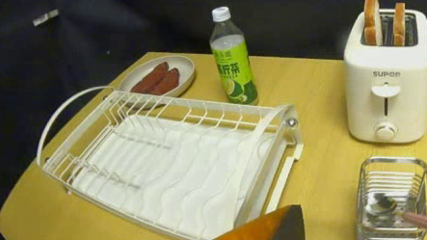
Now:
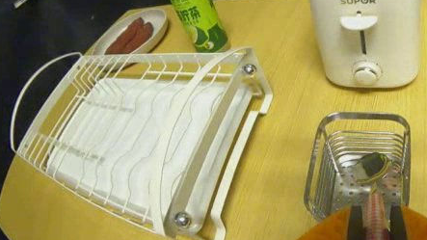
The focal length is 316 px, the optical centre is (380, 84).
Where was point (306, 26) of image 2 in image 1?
[328, 88]
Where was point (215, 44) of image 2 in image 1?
[248, 98]
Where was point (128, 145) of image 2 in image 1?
[164, 176]
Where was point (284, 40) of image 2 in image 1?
[310, 99]
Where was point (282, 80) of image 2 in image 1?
[311, 132]
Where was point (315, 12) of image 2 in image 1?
[348, 80]
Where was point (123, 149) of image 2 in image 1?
[159, 180]
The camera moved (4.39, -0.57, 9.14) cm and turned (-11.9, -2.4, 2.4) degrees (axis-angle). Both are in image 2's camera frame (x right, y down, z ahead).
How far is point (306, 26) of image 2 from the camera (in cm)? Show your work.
Same point in image 1: (328, 88)
Lens distortion: too large to triangulate
Estimated depth: about 50.6 cm
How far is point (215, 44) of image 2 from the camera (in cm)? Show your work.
Same point in image 1: (248, 98)
Lens distortion: too large to triangulate
Estimated depth: about 44.6 cm
